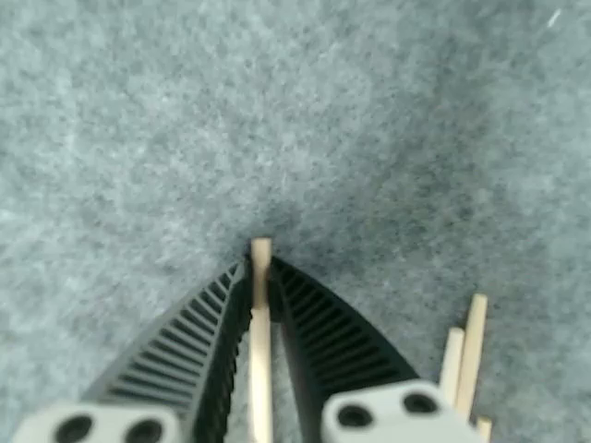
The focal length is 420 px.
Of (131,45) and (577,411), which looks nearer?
(131,45)

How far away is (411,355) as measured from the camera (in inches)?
5.04

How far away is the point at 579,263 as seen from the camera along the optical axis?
126mm

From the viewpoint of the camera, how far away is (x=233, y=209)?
0.108 m

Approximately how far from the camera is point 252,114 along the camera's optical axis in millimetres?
103

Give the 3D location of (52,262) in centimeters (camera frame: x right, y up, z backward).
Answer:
(-6.2, -1.0, -10.6)

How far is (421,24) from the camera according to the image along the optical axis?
0.102m

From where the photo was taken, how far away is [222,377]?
0.303ft

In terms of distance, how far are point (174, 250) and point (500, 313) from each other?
0.098 metres

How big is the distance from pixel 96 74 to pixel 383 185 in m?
0.075

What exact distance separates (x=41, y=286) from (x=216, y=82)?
0.069 meters

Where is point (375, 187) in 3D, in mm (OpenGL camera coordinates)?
(22, 9, -112)

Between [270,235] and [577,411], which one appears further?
[577,411]

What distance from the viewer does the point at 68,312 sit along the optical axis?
11.1cm

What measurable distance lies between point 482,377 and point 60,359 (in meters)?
0.126

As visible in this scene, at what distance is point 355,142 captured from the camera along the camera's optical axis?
0.108m
